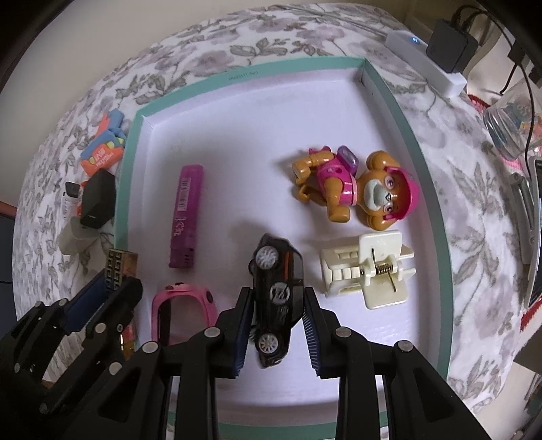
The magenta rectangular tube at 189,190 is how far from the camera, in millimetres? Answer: Roughly 143 mm.
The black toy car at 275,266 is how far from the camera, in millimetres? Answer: Roughly 106 mm.
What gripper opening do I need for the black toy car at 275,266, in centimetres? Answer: Roughly 2.5 cm.
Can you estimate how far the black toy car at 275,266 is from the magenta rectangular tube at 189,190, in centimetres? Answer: Roughly 9.0 cm.
